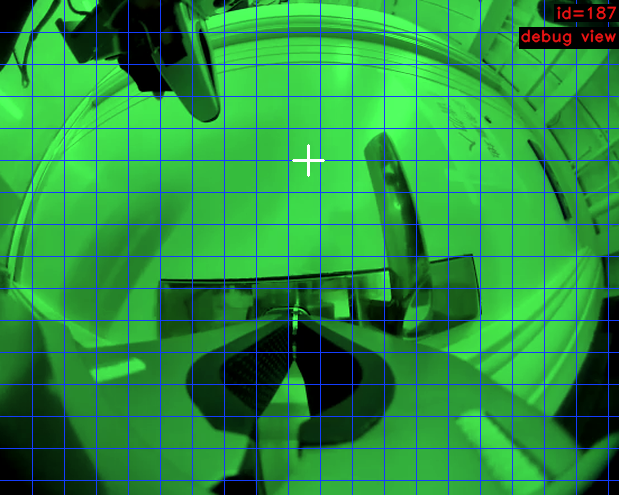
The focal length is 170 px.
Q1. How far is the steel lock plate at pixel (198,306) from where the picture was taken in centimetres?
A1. 13.3 centimeters

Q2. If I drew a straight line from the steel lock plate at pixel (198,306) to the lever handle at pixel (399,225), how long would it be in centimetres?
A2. 17.2 centimeters

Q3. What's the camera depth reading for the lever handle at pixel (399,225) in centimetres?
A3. 9.6 centimeters

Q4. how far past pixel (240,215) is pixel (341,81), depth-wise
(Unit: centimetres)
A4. 6.3 centimeters

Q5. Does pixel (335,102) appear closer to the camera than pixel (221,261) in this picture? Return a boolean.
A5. false

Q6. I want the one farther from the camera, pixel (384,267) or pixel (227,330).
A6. pixel (384,267)

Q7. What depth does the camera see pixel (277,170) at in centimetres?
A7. 17.2 centimeters

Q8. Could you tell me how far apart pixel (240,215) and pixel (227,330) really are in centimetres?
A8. 11.5 centimeters

